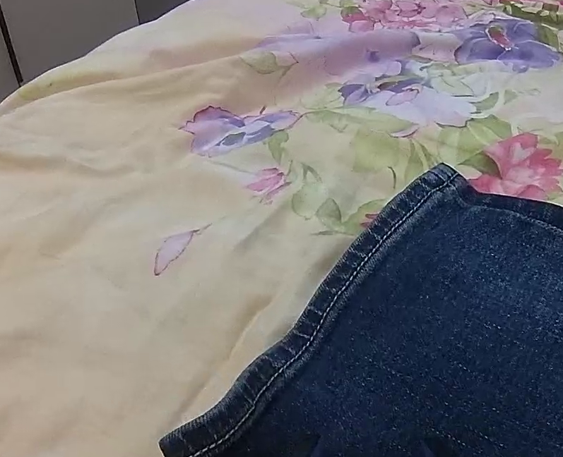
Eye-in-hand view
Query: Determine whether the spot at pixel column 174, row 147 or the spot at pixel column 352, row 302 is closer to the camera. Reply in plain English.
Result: The spot at pixel column 352, row 302 is nearer.
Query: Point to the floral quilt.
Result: column 50, row 274
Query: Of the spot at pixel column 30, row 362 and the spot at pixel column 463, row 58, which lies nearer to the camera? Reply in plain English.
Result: The spot at pixel column 30, row 362 is in front.
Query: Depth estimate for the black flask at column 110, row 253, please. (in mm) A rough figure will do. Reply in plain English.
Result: No black flask in view, so I can't say.
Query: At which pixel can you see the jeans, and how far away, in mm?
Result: column 544, row 347, 154 millimetres
